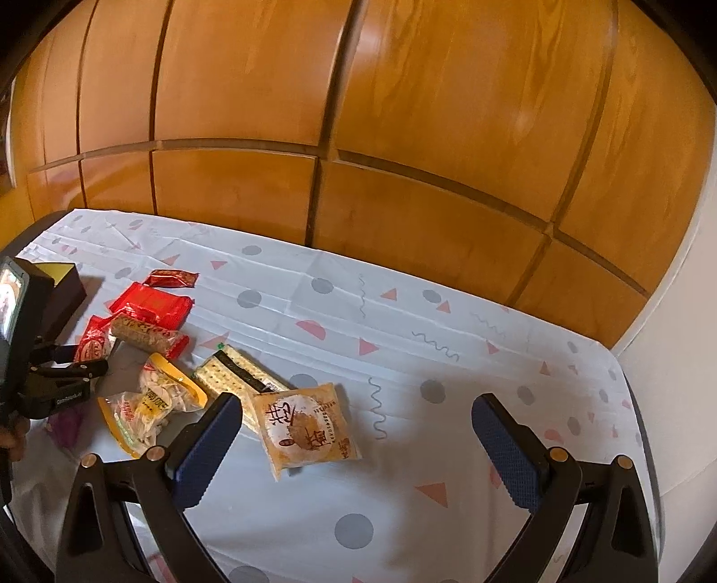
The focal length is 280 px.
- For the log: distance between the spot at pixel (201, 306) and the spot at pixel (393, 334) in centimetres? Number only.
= 23.7
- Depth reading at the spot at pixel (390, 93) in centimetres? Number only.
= 28.6
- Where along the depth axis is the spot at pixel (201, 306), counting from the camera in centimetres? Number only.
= 29.6
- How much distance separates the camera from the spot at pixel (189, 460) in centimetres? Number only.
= 6.2
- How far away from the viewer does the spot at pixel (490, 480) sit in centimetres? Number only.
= 21.3
